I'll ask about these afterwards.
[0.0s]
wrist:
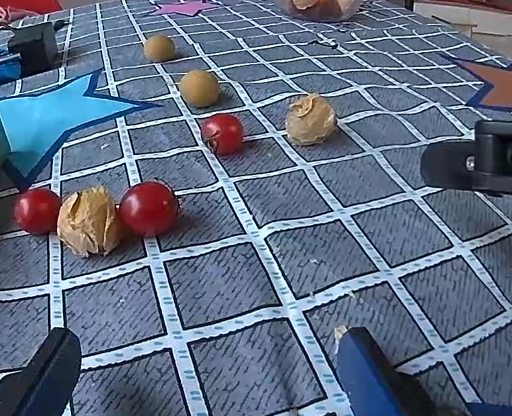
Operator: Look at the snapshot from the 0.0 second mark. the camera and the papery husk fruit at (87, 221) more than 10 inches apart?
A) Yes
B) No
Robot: B
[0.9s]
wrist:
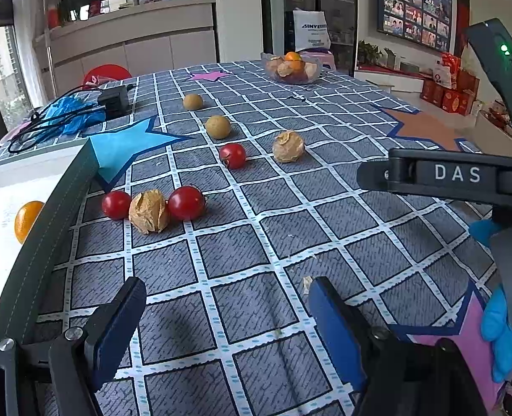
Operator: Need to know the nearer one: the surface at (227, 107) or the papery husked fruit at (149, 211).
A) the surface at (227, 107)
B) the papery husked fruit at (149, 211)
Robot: B
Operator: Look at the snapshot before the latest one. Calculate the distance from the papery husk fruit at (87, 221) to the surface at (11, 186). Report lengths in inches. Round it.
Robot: 3 inches
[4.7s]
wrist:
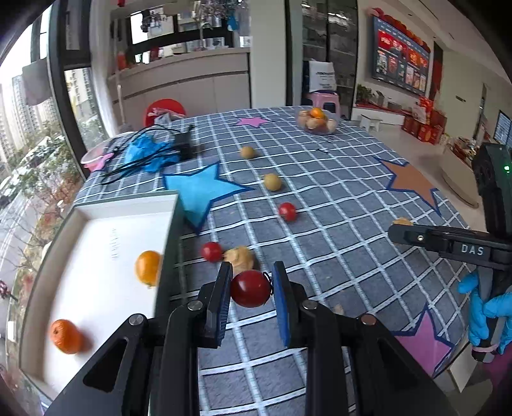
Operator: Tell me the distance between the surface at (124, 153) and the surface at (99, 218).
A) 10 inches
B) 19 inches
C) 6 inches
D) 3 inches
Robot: A
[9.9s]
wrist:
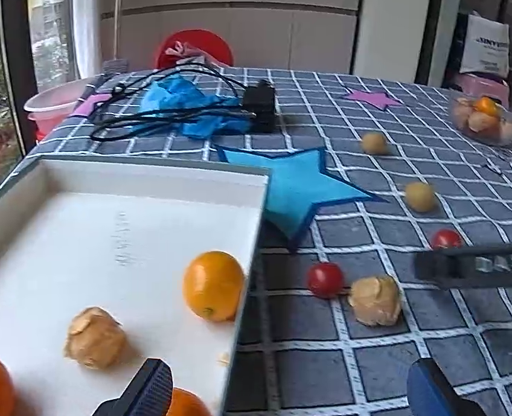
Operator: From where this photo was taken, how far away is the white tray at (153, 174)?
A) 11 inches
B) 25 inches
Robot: A
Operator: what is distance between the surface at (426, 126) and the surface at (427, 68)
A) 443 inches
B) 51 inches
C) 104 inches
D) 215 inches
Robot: B
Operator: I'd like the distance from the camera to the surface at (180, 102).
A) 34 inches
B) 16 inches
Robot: B
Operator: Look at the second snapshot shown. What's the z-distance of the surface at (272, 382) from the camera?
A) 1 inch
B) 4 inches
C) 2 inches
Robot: B
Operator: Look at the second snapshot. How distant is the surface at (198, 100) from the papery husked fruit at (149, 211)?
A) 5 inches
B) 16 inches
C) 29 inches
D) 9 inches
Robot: D
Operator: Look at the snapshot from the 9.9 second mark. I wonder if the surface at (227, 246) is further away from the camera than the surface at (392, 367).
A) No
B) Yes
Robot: B
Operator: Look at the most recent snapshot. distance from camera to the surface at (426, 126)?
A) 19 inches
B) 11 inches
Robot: A
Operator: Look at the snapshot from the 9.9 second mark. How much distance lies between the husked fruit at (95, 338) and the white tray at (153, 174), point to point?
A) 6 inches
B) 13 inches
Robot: A
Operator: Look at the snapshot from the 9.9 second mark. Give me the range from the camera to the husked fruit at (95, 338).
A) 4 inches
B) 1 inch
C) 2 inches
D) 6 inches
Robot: D
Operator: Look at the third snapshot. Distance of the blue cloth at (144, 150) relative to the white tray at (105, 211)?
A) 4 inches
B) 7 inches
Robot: B
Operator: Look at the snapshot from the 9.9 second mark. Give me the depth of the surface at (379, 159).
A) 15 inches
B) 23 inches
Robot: A
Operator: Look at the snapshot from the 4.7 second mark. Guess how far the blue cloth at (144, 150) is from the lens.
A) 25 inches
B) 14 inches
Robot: B
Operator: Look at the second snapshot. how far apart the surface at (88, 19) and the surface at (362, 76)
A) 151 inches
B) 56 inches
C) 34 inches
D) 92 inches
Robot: D
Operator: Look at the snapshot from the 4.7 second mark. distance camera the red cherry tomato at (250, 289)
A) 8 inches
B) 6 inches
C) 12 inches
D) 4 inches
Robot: D
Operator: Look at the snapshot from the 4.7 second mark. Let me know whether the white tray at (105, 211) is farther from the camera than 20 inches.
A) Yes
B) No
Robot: B
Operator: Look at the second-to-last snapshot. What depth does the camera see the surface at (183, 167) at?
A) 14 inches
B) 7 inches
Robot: A
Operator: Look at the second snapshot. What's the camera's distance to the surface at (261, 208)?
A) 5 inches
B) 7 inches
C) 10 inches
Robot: B
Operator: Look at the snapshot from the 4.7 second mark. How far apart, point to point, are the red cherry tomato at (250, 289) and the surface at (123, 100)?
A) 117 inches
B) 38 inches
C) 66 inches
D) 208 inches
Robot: C
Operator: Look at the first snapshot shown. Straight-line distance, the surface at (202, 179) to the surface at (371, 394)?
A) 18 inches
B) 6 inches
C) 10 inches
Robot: B
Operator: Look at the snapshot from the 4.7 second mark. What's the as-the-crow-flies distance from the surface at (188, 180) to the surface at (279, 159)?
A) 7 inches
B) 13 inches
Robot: A
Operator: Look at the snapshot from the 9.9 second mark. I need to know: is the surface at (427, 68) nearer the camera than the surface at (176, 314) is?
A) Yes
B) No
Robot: B
